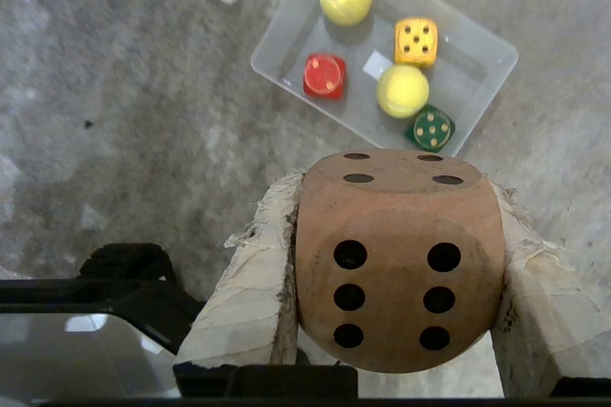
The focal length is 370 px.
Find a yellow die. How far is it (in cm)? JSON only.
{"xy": [416, 29], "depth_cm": 44.0}
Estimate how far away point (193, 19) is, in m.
0.499
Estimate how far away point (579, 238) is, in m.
0.525
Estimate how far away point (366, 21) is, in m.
0.488
